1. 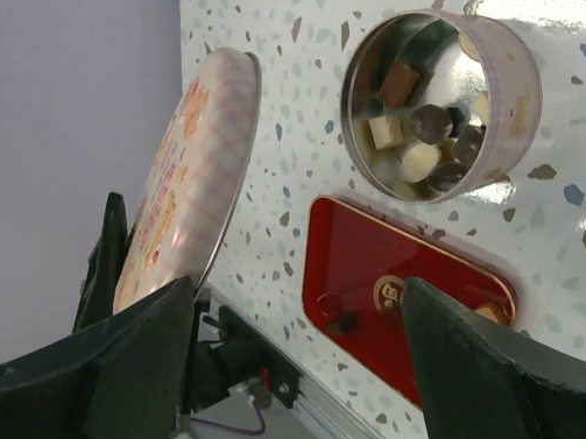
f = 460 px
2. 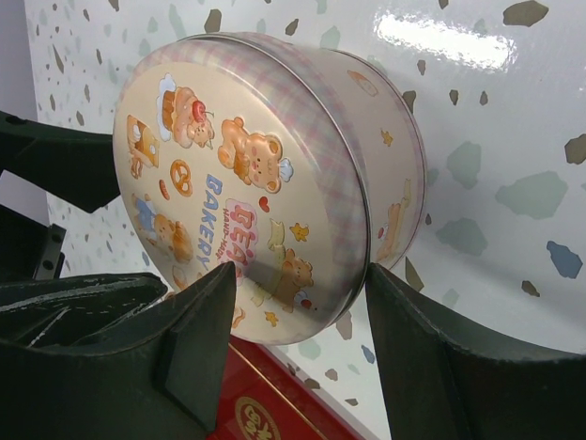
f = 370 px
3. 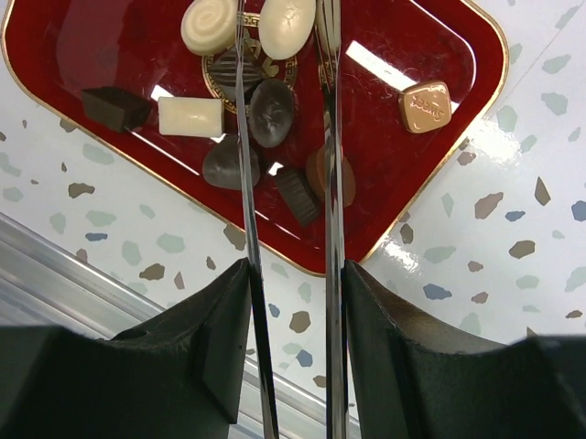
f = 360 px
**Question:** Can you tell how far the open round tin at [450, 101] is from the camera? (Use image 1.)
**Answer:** 362 mm

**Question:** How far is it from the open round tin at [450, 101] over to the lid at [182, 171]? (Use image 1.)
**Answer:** 270 mm

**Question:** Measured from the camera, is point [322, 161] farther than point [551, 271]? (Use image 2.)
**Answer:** no

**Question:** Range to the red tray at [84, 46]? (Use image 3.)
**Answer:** 209 mm

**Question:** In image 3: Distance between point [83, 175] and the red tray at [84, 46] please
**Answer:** 79 mm

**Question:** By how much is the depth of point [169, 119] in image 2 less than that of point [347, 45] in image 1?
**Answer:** 298 mm

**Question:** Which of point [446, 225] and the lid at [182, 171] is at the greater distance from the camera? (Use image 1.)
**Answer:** point [446, 225]

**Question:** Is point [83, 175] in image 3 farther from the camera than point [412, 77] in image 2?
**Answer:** yes

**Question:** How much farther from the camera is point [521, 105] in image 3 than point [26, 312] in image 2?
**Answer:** 63 mm

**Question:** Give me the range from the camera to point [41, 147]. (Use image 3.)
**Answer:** 232 mm

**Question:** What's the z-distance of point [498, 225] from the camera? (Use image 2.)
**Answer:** 152 mm

